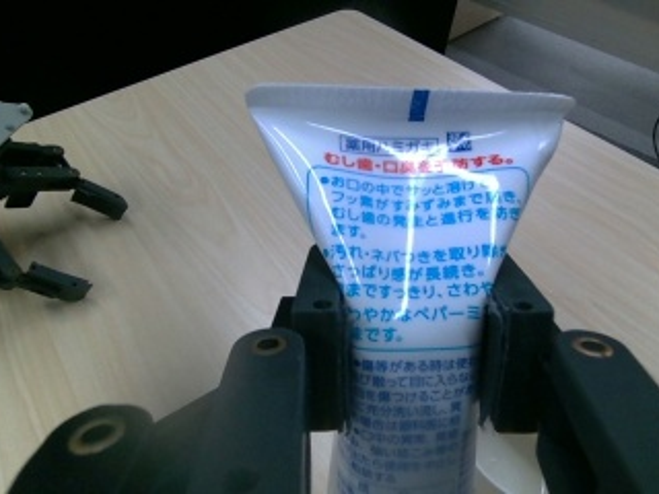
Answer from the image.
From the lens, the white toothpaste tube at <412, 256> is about 3 inches away.
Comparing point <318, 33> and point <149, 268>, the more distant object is point <318, 33>.
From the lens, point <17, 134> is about 20 inches away.
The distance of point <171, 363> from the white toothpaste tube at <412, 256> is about 11 inches.
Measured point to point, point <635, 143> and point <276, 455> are 67 inches apart.
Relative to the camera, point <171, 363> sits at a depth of 12 inches.
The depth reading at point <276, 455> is 2 inches.
